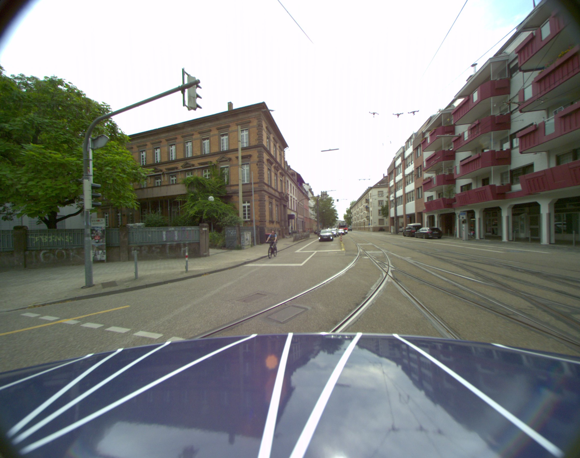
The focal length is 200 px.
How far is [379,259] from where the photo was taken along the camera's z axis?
35.6 ft

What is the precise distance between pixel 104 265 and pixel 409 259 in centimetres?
1528

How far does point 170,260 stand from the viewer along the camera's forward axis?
11.2 m

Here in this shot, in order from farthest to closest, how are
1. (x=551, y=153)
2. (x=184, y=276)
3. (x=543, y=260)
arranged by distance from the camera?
(x=551, y=153)
(x=543, y=260)
(x=184, y=276)

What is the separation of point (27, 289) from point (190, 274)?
458 centimetres

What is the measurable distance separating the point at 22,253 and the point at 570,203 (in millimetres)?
33363

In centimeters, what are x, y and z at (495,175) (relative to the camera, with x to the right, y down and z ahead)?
(1776, -482, 1769)

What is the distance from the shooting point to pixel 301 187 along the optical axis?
54839mm

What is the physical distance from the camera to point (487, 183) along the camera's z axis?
1968 centimetres

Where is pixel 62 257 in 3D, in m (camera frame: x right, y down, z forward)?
(-10.60, 1.23, 9.44)

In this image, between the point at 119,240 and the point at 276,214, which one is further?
the point at 276,214

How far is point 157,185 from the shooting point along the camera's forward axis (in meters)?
28.6

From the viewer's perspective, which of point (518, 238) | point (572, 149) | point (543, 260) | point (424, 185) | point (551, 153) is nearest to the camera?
point (543, 260)

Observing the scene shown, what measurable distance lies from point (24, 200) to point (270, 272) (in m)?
9.68

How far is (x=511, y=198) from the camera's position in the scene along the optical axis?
51.2 feet

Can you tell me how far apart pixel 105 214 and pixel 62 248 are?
29069 mm

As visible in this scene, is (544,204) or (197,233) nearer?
(197,233)

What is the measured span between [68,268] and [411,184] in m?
44.7

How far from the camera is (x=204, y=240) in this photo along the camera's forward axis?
11768mm

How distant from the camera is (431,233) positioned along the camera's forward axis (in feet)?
80.1

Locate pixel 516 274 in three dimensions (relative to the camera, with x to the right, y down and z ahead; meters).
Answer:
(7.64, 1.45, 6.90)

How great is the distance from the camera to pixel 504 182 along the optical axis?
16263 mm
